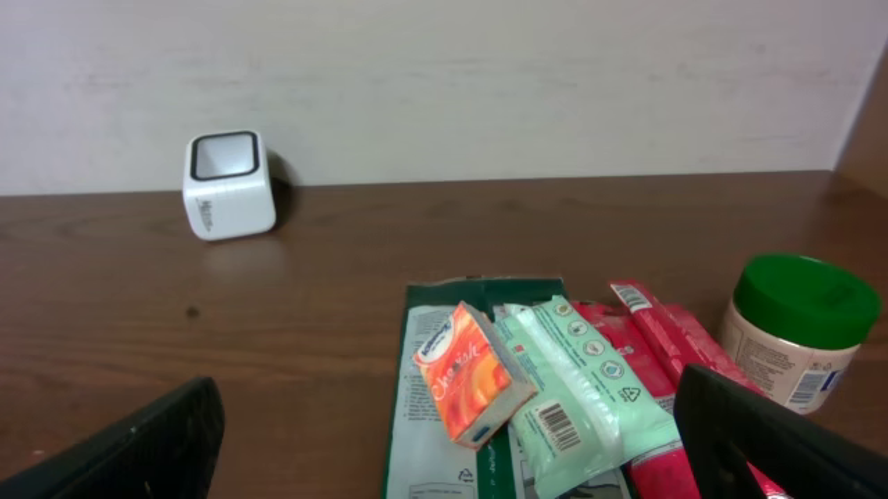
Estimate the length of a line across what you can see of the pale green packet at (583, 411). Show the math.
Physical size ≈ 11.1 cm
Edge pixels: (533, 307), (610, 468)
Apparent size = √((610 - 533)² + (468 - 307)²) = 178 px
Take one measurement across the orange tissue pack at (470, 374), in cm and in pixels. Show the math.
Physical size ≈ 5.4 cm
Edge pixels: (437, 408), (502, 343)
Apparent size = √((502 - 437)² + (408 - 343)²) = 92 px
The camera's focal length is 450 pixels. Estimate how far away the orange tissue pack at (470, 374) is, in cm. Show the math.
Depth = focal length × physical size / apparent size = 450 × 5.4 / 92 = 26.4 cm
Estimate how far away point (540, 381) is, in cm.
26.5
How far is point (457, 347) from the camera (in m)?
0.27
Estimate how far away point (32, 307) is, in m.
0.40
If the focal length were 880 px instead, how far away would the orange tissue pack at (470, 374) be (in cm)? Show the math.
Depth = focal length × physical size / apparent size = 880 × 5.4 / 92 = 51.7 cm
